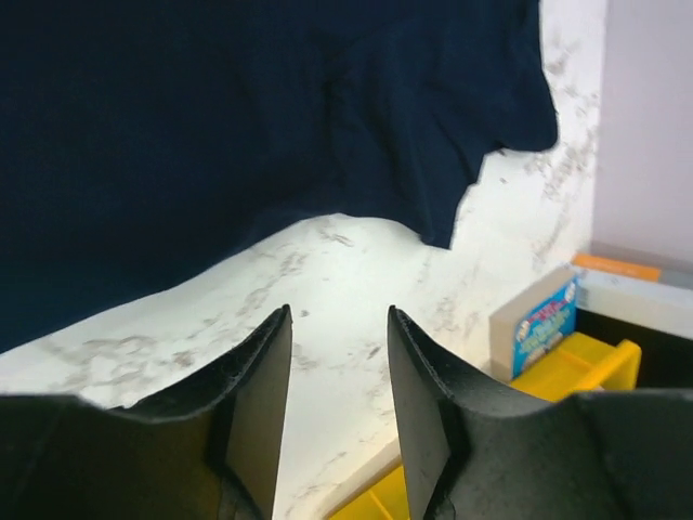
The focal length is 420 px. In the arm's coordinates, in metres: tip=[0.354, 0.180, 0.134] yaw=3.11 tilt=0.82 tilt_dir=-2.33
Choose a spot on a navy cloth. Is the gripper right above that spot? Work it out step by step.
Navy cloth: pixel (174, 130)
Spot straight below the gripper: (234, 258)
Offset right in the picture ~ -0.022 m
Offset up in the picture ~ 0.065 m
Picture right, in the arm's axes = (cos(yaw), sin(yaw)) = (cos(3.11), sin(3.11)) = (-1.000, 0.032)
Picture up, in the arm's axes = (-sin(yaw), cos(yaw)) = (-0.032, -1.000)
Move = offset right * picture right + offset up * picture up = -0.022 * (-1.000, 0.032) + 0.065 * (-0.032, -1.000) = (0.020, -0.066) m
Goal = tip + move = (0.354, 0.180) + (0.020, -0.066) = (0.374, 0.114) m
Length of the move = sqrt(0.020**2 + (-0.066)**2) = 0.069 m
Lined up (within 0.02 m)? 0.069 >= 0.02, so no
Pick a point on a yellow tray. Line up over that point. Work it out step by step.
Yellow tray: pixel (583, 363)
Spot straight below the gripper: (234, 258)
Offset right in the picture ~ 0.333 m
Offset up in the picture ~ -0.157 m
Picture right, in the arm's axes = (cos(yaw), sin(yaw)) = (cos(3.11), sin(3.11)) = (-1.000, 0.032)
Picture up, in the arm's axes = (-sin(yaw), cos(yaw)) = (-0.032, -1.000)
Move = offset right * picture right + offset up * picture up = 0.333 * (-1.000, 0.032) + (-0.157) * (-0.032, -1.000) = (-0.328, 0.168) m
Goal = tip + move = (0.354, 0.180) + (-0.328, 0.168) = (0.026, 0.348) m
Length of the move = sqrt((-0.328)**2 + 0.168**2) = 0.369 m
Lined up already (within 0.02 m)? 0.369 >= 0.02, so no
